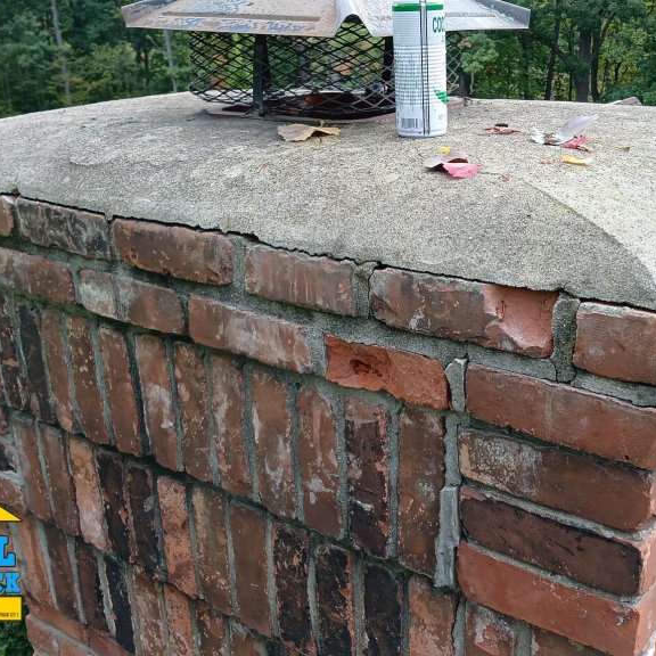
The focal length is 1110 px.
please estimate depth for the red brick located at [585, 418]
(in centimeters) About 89.7cm.
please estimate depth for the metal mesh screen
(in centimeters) About 142.6cm.
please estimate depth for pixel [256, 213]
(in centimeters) About 105.5cm.
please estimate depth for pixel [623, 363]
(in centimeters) About 87.6cm.
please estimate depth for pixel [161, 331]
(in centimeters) About 114.0cm.
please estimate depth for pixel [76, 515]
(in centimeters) About 131.7cm.
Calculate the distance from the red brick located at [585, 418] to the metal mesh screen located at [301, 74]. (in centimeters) About 71.8cm.
